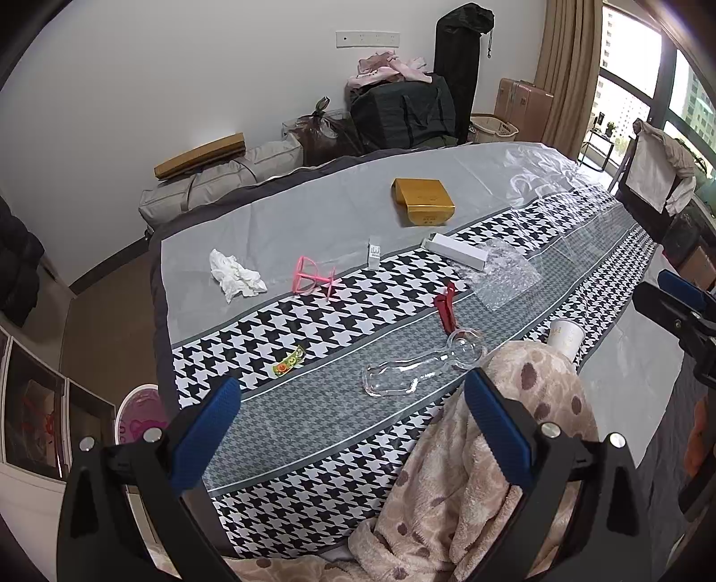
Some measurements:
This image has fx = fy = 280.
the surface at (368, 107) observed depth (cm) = 100.2
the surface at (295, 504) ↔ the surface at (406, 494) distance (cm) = 13.1
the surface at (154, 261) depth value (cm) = 46.6
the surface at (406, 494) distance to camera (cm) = 23.1
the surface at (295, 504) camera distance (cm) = 25.2
